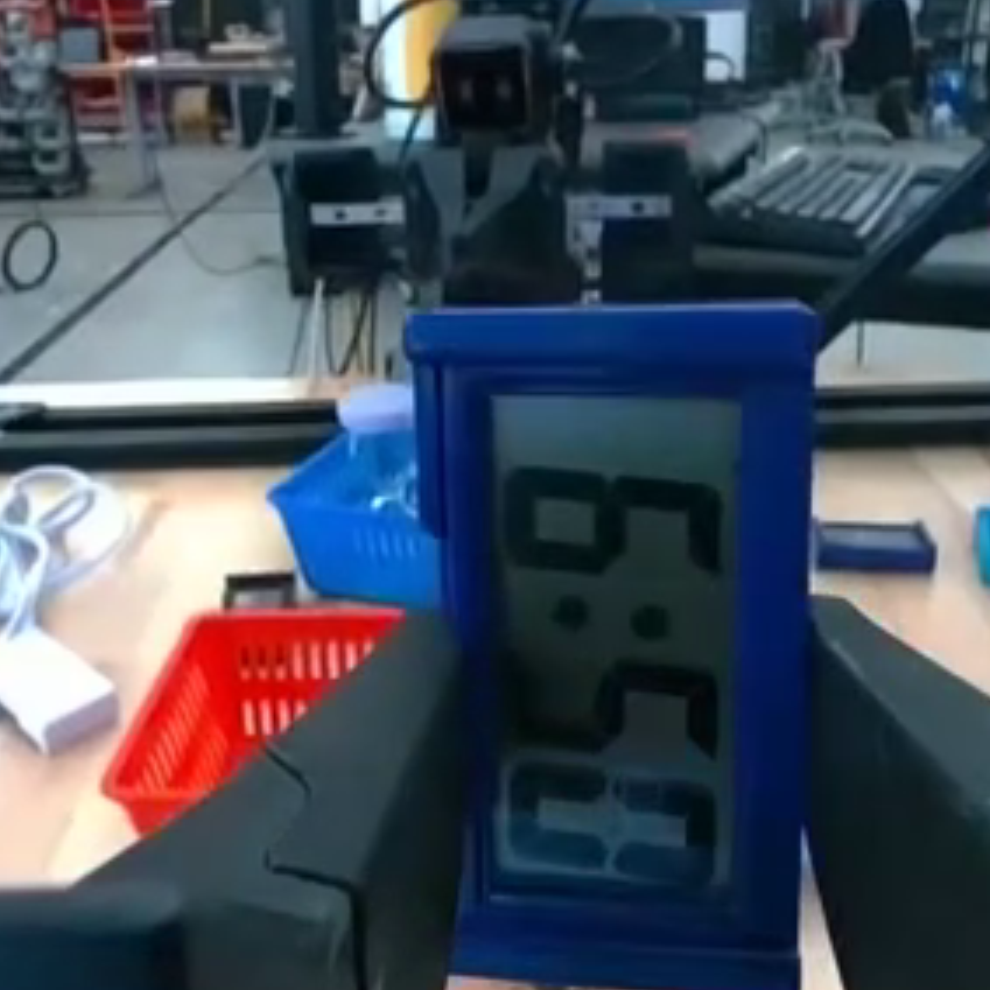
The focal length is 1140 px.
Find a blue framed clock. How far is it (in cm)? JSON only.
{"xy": [610, 652], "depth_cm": 9.4}
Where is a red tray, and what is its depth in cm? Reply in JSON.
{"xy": [232, 715], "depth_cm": 44.7}
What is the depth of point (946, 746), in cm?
7.4
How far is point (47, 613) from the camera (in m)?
0.56
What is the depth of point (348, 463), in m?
0.59
